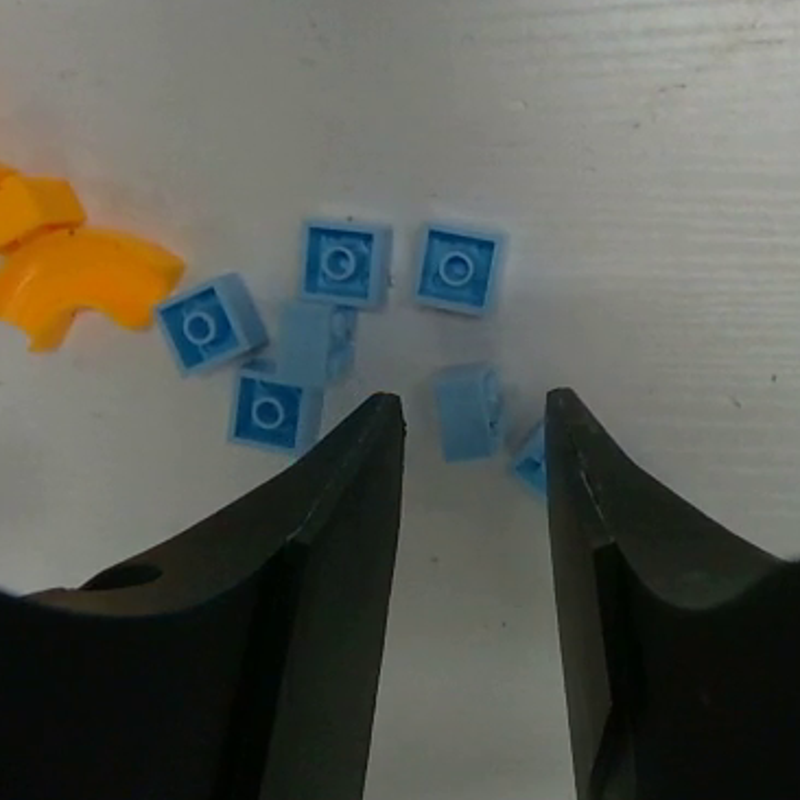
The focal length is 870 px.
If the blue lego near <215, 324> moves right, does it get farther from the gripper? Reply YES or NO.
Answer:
NO
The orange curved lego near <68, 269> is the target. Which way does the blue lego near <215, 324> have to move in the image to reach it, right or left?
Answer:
left
